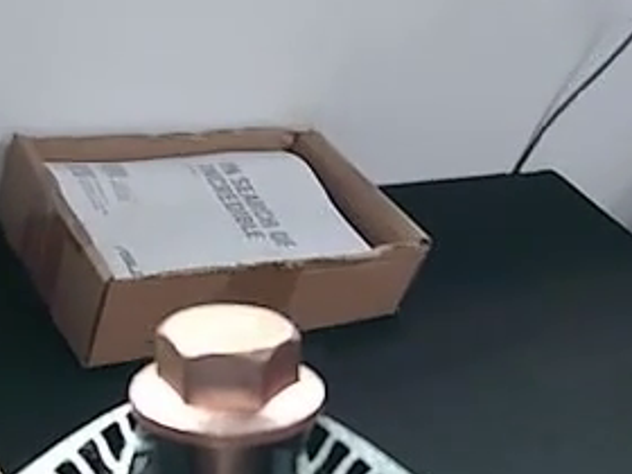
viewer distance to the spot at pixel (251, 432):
10.8 centimetres
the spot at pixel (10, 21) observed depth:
44.9 centimetres
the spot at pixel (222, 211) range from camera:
49.1 centimetres
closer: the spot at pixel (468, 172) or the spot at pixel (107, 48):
the spot at pixel (107, 48)
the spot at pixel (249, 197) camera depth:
51.0 centimetres
